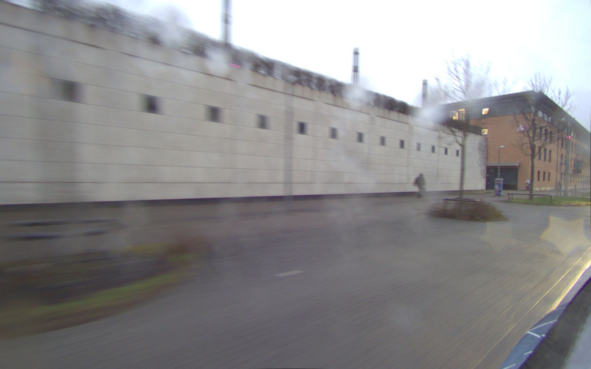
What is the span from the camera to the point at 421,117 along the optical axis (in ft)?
75.6

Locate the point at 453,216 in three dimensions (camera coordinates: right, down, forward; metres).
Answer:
(5.88, 1.24, 11.10)

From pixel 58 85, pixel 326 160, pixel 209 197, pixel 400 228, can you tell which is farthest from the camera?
pixel 326 160

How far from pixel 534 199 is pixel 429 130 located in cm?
817

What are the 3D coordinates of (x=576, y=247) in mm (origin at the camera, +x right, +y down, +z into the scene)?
(6378, 1443, 6826)

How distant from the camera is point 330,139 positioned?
1682 centimetres

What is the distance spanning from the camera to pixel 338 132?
17272 mm

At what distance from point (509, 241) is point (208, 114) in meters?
10.6

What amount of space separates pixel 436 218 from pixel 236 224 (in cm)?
693

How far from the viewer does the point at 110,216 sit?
8116mm

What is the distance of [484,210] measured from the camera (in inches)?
444

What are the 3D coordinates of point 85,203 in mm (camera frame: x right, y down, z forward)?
(-6520, 679, 9666)

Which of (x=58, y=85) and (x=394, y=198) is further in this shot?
(x=394, y=198)

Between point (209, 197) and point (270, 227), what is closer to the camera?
point (270, 227)

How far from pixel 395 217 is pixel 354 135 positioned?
8860 millimetres

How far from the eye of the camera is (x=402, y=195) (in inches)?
833

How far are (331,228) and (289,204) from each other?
16.7ft

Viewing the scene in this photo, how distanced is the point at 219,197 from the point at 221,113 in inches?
131

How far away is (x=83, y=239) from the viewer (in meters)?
5.72

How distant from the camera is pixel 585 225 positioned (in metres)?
10.5

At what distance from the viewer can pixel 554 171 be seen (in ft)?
175

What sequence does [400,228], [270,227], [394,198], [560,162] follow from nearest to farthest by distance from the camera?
[270,227], [400,228], [394,198], [560,162]

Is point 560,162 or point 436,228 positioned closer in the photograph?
point 436,228
